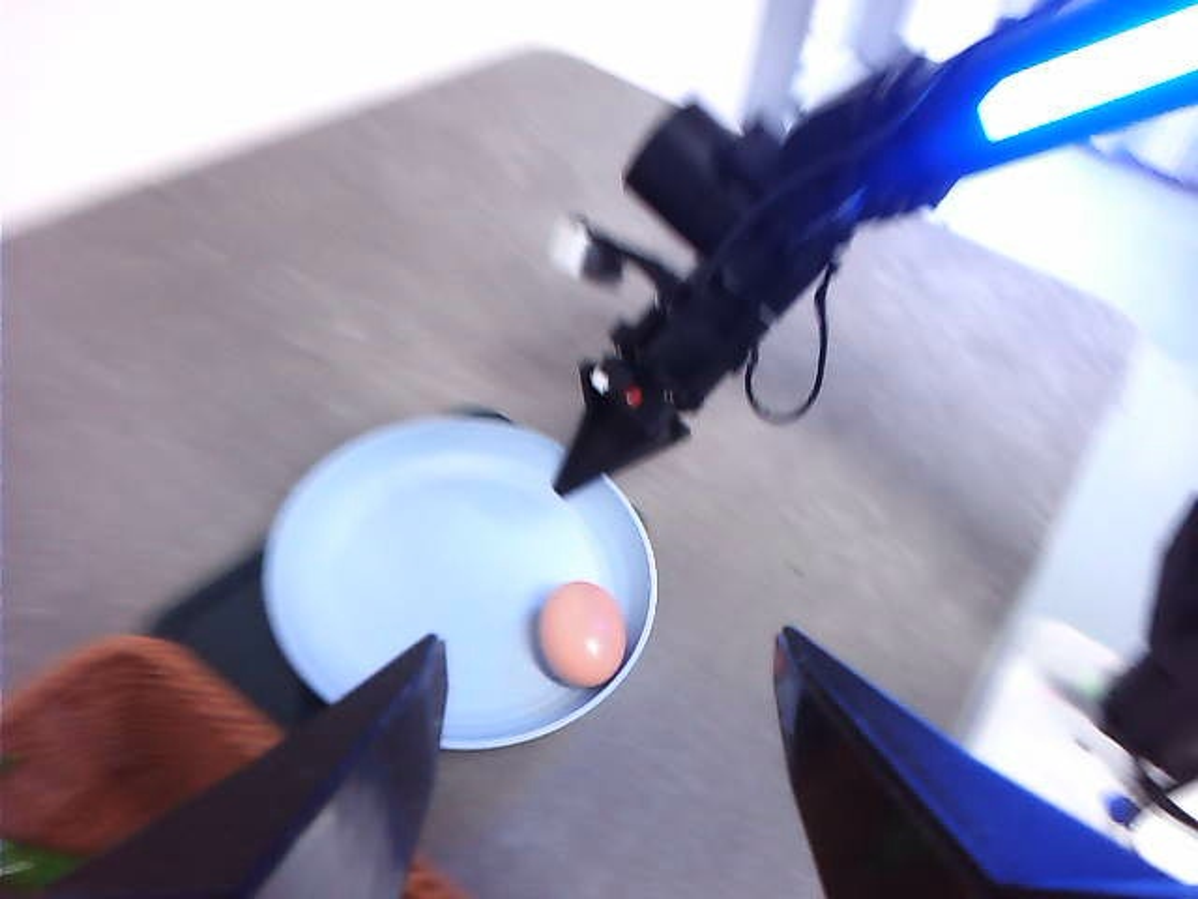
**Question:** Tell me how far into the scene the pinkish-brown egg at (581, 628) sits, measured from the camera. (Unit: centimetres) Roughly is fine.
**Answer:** approximately 47 cm

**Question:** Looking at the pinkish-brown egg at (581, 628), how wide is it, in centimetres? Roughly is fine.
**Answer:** approximately 5 cm

